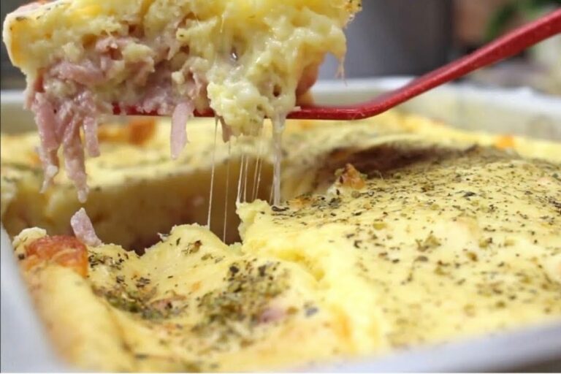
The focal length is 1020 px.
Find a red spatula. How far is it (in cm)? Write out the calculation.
Location: (437, 78)
Opposite edges: (130, 111), (557, 31)
Size in pixels = √((557 − 130)² + (111 − 31)²) = 434 px
Actual size ≈ 15.0 cm
Depth = focal length × actual size ÷ size in pixels = 1020 × 15.0 ÷ 434 = 35.3 cm
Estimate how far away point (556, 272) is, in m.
0.261
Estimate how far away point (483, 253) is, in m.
0.267
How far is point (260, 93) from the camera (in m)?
0.320
